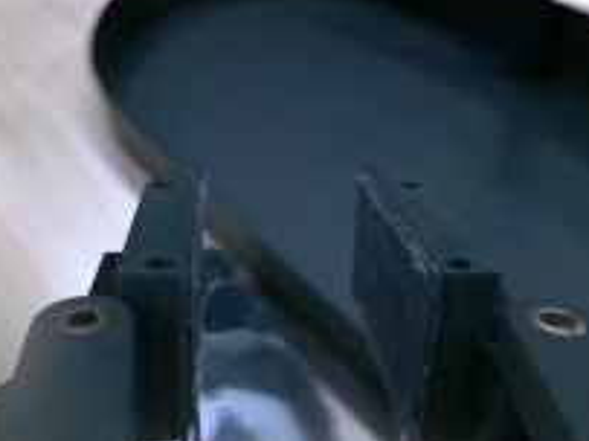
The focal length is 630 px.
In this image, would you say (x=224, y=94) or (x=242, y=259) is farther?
(x=224, y=94)

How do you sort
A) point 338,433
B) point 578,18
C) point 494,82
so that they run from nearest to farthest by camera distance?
point 338,433 → point 578,18 → point 494,82

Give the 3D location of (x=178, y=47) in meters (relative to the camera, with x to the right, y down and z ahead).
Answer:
(-0.054, -0.081, 0.287)

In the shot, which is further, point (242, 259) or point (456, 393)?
point (242, 259)

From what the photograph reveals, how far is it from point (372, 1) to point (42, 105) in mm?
162

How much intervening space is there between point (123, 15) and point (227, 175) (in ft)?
0.328

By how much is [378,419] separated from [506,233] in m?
0.077

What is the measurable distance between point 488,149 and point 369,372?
10.5 centimetres

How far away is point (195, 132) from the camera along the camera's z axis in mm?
249

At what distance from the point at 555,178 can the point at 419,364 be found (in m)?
0.172

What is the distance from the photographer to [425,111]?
0.827 feet

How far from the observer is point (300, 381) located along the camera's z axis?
0.596ft

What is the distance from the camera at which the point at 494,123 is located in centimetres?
24.6

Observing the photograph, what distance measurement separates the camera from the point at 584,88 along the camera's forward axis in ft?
0.823

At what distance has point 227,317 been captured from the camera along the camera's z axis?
194mm

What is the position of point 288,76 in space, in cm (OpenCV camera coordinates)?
(-0.3, -6.2, 27.0)

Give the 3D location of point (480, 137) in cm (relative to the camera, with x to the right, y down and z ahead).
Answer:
(6.8, -3.1, 24.1)

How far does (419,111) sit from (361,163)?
3.7cm

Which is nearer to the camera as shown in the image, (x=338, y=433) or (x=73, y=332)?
(x=73, y=332)

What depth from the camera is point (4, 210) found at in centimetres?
22.6

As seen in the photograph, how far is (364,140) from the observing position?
0.244 meters

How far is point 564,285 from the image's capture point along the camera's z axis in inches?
7.86

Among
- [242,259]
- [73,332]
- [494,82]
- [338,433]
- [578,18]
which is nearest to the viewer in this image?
[73,332]
